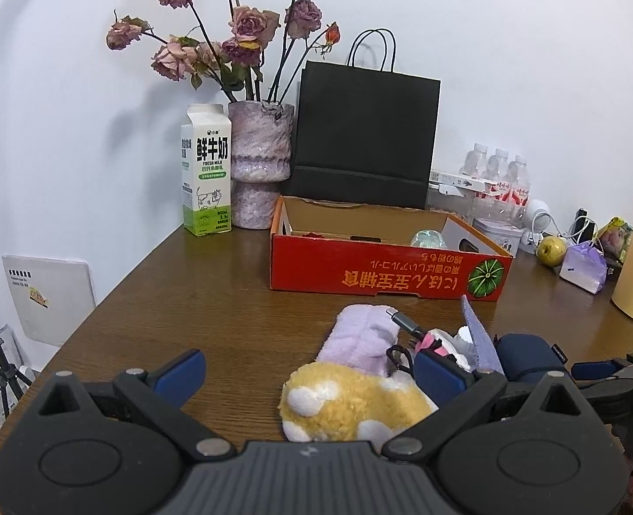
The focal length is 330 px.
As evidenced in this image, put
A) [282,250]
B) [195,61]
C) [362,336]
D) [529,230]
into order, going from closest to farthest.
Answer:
1. [362,336]
2. [282,250]
3. [195,61]
4. [529,230]

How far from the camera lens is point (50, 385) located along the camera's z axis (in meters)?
0.066

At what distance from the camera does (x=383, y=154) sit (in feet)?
1.876

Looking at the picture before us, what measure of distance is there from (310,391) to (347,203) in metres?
0.453

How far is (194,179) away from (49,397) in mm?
503

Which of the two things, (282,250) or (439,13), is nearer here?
(282,250)

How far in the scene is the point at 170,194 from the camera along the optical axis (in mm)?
697

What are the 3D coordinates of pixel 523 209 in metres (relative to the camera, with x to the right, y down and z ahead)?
(0.502, -0.120, 0.675)

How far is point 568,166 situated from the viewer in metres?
0.678

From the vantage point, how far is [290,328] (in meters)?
0.326

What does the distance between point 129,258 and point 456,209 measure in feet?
2.581

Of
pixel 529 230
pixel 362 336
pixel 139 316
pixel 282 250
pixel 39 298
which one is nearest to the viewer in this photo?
pixel 362 336

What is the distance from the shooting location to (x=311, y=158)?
22.63 inches

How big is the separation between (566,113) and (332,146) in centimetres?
67.4

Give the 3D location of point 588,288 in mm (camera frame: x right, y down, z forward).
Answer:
(556, 55, 491)

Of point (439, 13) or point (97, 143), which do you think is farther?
point (97, 143)

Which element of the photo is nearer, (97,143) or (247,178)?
(247,178)

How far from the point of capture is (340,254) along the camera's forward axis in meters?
0.380

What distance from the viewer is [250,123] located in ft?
1.743

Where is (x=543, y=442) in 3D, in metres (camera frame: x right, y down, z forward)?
(0.049, 0.039, 0.049)

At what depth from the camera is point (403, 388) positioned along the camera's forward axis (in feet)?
0.583

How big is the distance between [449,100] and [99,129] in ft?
2.721

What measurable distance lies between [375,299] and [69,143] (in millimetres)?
824
